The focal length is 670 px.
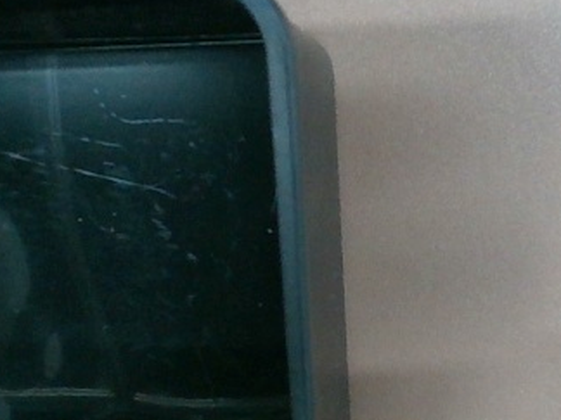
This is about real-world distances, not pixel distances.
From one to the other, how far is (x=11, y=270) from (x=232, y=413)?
0.08m

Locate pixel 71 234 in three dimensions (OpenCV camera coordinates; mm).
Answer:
(-63, 8, 215)

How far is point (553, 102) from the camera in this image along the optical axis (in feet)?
0.61

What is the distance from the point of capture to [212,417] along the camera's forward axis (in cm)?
22.0

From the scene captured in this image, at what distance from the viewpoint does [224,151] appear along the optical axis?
198mm

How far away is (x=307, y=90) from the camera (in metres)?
0.10

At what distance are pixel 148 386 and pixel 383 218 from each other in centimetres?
9.5

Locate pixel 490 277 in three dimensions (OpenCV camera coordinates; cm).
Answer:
(6.6, 2.1, 20.3)

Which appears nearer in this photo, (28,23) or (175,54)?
(28,23)

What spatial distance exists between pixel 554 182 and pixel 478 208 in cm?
2.4

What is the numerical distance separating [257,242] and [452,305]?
6.5 cm

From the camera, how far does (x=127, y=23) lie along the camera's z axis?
0.15 m

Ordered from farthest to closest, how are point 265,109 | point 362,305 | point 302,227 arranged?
1. point 362,305
2. point 265,109
3. point 302,227

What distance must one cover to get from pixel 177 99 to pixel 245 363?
8.3 cm

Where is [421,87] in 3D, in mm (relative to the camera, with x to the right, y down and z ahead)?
(41, -36, 195)

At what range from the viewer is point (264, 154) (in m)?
0.20

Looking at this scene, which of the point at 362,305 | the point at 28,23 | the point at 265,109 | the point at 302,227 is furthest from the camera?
the point at 362,305

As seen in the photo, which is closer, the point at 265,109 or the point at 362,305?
the point at 265,109

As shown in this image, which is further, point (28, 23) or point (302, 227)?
point (28, 23)

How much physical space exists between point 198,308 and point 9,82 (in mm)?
85

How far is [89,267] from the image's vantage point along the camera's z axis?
217 millimetres

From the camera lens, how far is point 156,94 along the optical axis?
199mm

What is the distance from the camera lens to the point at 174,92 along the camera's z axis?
0.648 feet
